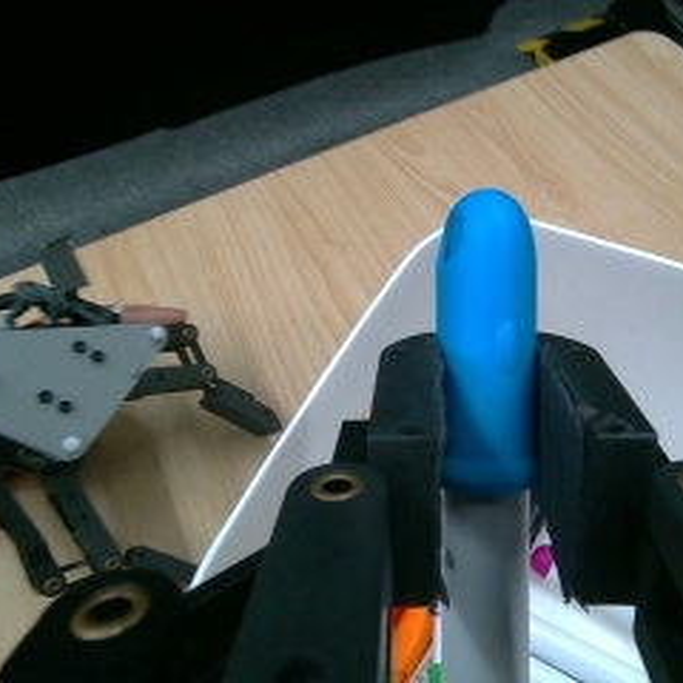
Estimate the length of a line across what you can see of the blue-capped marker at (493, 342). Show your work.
Real span: about 1.4 cm
Edge pixels: (439, 342), (533, 342)
Span in pixels = 533 - 439 = 94 px
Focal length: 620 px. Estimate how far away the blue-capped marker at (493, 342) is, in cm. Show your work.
Distance from the camera = focal length * real span / span in pixels = 620 * 1.4 / 94 = 9.2 cm
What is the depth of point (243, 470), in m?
0.33
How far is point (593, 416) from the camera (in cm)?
7.4
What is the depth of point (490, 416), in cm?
9.2
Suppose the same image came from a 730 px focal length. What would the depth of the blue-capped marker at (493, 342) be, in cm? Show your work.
Distance from the camera = focal length * real span / span in pixels = 730 * 1.4 / 94 = 10.9 cm
